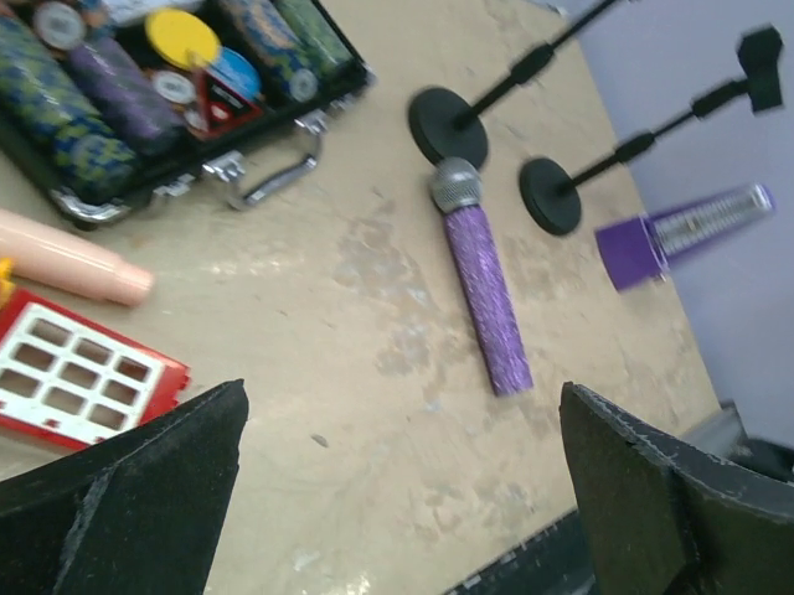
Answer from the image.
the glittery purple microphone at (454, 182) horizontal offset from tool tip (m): right 0.032
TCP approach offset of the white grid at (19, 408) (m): 0.050
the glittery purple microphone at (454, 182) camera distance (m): 0.519
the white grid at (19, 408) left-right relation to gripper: left
